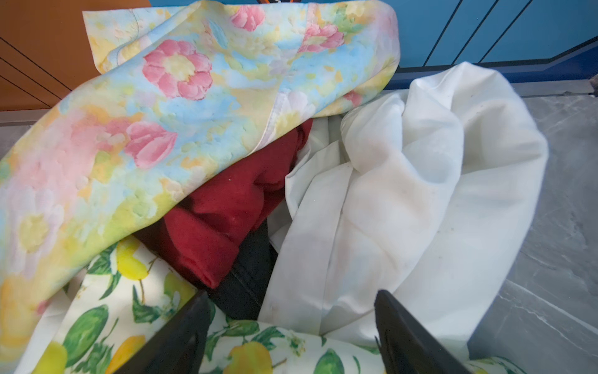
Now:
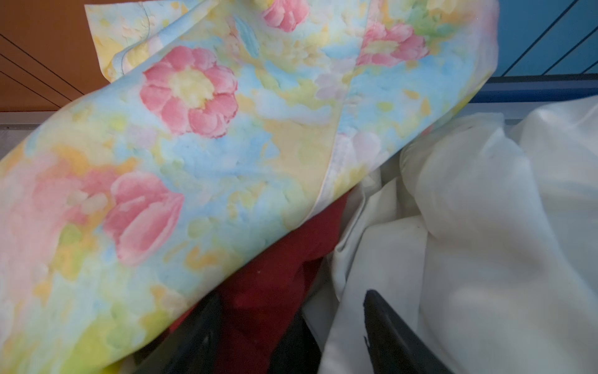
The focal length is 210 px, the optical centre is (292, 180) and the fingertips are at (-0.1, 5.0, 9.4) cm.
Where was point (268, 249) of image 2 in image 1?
[235, 164]
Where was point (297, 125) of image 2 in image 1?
[253, 90]
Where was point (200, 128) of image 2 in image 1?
[186, 94]
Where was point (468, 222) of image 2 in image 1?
[368, 150]
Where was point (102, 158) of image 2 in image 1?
[118, 112]
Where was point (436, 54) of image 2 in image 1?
[348, 43]
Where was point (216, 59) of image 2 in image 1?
[195, 48]
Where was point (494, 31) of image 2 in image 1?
[392, 29]
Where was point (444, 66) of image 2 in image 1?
[352, 51]
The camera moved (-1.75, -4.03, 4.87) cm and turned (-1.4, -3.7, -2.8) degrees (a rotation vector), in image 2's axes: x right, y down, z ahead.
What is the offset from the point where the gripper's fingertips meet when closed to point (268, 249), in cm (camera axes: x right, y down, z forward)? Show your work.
In image 1: (235, 164)
Lens distortion: small
Corrected for the turn = (235, 164) rotated by (1.4, 3.7, 2.8) degrees = (250, 157)
Parallax in y = 157 − 249 = -92 px
Pixels from centre = 157 − 180 = -23 px
Depth = (focal length × move down − pixels from centre × move ahead) / parallax = (210 × (-4.03) − (-23) × 4.87) / (-92) = (-846.3 − (-112.01)) / (-92) = -734.29 / (-92) = 8.0 cm
Right of the camera ≈ -0.9 cm
Down from the camera ≈ 2.4 cm
From the fingertips = (right, down, depth) − fingertips = (-0.9, 2.4, 8.0) − (-0.1, 5.0, 9.4) = (-0.8, -2.6, -1.4) cm
If I closed now, would that point be between the fingertips? no
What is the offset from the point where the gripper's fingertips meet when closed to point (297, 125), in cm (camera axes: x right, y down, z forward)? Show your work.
In image 1: (253, 90)
Lens distortion: small, but non-square pixels can throw off triangulation
Estimated depth ≈ 10.0 cm
Right of the camera = (x − centre x) × depth / focal length = (297 − 292) × 10.0 / 210 = 0.2 cm
Down from the camera = (y − centre y) × depth / focal length = (125 − 180) × 10.0 / 210 = -2.6 cm
From the fingertips = (right, down, depth) − fingertips = (0.2, -2.6, 10.0) − (-0.1, 5.0, 9.4) = (0.3, -7.6, 0.6) cm
If I closed now, would that point be between the fingertips? no
